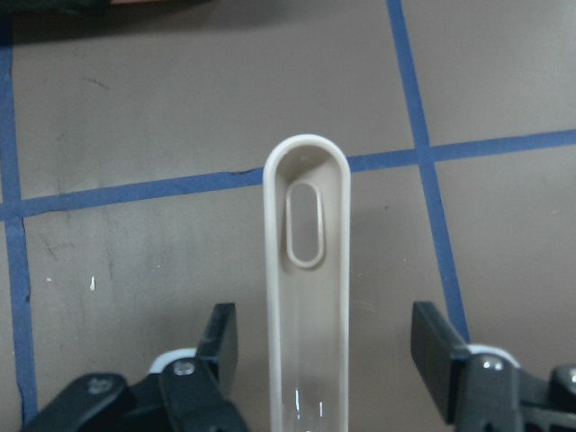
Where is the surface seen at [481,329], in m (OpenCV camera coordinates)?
(0.107, 0.066, 0.240)

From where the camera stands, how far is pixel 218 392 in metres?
0.090

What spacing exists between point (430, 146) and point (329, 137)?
6.2 centimetres

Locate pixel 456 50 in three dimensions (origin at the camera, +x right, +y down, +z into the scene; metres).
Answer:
(0.103, -0.105, 0.268)

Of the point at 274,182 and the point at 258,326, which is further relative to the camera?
the point at 258,326

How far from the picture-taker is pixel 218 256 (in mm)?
238

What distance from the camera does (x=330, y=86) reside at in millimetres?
259

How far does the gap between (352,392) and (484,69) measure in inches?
8.39

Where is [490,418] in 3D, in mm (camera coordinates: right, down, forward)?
(36, 37, 77)

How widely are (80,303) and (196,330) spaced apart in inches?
2.55

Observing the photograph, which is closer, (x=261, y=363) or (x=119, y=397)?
(x=119, y=397)

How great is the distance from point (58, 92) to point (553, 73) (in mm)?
307

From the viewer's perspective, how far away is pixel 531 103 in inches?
10.46

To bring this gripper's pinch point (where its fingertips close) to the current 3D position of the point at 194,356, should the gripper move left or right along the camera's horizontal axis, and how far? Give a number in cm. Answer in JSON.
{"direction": "left", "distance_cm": 3.8}

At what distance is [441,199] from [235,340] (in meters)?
0.156

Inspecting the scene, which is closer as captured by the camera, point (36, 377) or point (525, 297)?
point (36, 377)

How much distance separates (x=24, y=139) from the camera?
0.242 metres

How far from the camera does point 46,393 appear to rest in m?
0.221

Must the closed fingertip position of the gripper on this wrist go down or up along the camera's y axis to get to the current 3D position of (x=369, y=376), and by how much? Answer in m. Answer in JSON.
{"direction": "down", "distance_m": 0.051}

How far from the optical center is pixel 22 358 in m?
0.223

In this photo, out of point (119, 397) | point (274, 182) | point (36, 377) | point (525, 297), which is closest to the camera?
point (119, 397)

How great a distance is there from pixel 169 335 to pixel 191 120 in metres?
0.124

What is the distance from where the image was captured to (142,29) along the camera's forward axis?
257 millimetres

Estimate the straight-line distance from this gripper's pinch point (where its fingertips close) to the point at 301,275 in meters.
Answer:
0.072

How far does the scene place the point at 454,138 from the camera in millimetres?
259

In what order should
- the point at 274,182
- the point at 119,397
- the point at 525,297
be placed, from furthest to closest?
the point at 525,297 → the point at 274,182 → the point at 119,397

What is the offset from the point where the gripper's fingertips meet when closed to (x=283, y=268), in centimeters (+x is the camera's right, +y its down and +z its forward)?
(-1.8, -0.9, 6.8)
